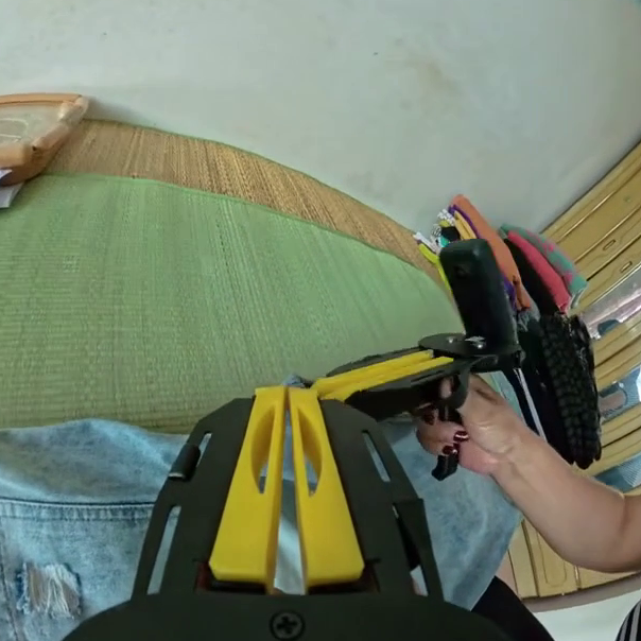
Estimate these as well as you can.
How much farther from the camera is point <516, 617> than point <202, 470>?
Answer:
162mm
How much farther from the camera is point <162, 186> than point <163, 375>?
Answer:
193mm
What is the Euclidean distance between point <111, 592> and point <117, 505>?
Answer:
61mm
